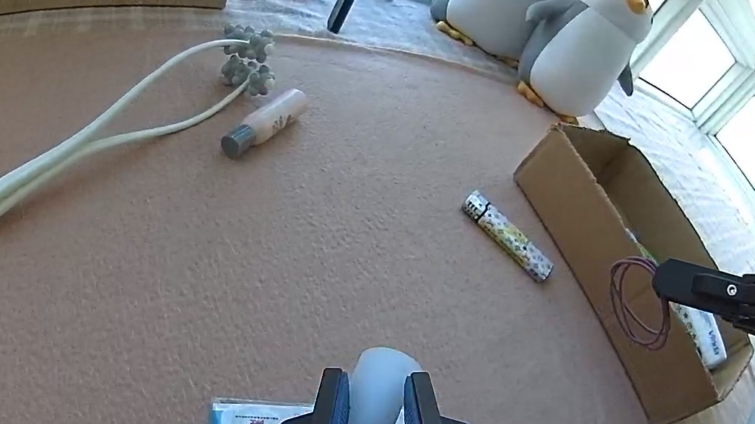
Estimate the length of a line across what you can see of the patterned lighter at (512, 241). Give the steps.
Real size ≈ 8.2 cm
Endpoints: (467, 198), (549, 276)
Size in the image = √((549 − 467)² + (276 − 198)²) = 113 px
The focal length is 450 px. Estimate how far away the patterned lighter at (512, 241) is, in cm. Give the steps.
Depth = focal length × real size ÷ size in the image = 450 × 8.2 ÷ 113 = 32.7 cm
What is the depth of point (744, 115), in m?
1.188
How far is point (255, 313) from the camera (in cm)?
20.8
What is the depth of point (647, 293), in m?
0.277
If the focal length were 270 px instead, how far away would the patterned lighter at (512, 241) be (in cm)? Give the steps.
Depth = focal length × real size ÷ size in the image = 270 × 8.2 ÷ 113 = 19.6 cm
